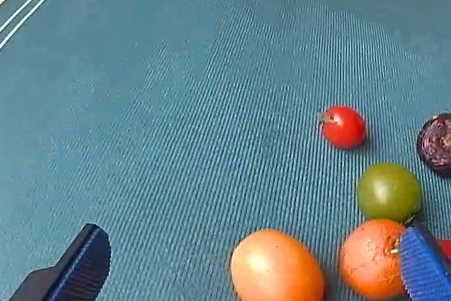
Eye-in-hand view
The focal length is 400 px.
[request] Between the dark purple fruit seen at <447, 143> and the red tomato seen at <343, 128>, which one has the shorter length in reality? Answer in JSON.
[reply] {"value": "red tomato"}
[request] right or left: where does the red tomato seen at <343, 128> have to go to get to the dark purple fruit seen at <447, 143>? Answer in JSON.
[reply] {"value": "right"}
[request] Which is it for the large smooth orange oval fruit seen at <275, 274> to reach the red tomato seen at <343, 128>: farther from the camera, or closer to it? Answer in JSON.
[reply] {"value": "farther"}
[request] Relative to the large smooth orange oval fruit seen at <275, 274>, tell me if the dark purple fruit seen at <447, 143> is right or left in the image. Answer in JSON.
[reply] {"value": "right"}
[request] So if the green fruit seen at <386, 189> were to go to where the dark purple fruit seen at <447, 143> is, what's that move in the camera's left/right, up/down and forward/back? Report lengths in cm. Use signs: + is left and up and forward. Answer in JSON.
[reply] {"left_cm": -5.5, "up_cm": 2.1, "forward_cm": 3.7}
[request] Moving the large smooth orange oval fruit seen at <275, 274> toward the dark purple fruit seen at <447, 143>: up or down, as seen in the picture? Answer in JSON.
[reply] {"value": "up"}
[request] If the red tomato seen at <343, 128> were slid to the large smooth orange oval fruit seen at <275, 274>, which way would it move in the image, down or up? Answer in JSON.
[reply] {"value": "down"}
